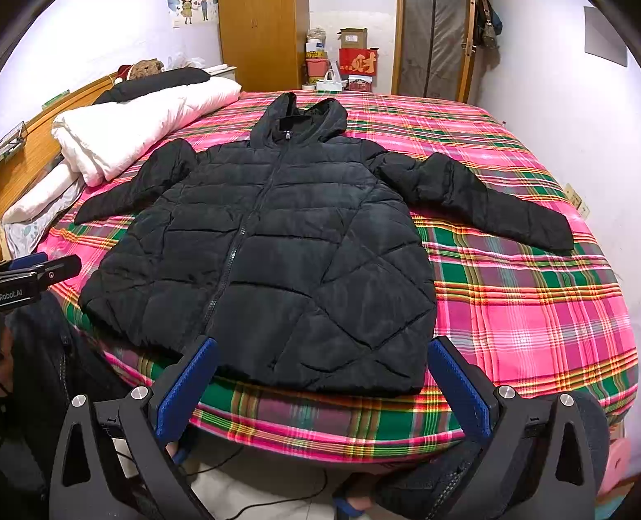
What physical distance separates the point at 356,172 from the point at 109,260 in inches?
17.88

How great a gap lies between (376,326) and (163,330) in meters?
0.235

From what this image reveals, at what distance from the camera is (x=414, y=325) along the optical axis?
23.5 cm

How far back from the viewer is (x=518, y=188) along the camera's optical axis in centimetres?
44.7

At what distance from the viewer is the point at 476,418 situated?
60 mm

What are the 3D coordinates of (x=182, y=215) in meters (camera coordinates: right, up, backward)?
(-0.229, 0.076, -0.369)

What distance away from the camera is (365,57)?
196.4 cm

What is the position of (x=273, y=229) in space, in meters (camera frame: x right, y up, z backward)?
(-0.063, 0.042, -0.336)

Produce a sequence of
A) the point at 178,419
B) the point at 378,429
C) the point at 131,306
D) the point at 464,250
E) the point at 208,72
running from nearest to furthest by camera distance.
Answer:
the point at 178,419, the point at 378,429, the point at 131,306, the point at 464,250, the point at 208,72

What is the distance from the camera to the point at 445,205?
372mm

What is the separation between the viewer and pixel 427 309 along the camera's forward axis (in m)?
0.246

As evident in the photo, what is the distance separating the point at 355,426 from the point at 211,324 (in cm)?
18.2

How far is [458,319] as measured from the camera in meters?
0.274

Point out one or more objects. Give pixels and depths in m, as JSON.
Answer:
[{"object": "hem", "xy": [282, 374], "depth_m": 0.214}]

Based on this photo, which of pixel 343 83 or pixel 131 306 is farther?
pixel 343 83

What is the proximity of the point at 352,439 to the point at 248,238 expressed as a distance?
27.3 centimetres

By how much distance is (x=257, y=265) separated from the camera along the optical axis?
0.298 metres

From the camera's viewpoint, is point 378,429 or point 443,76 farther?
point 443,76
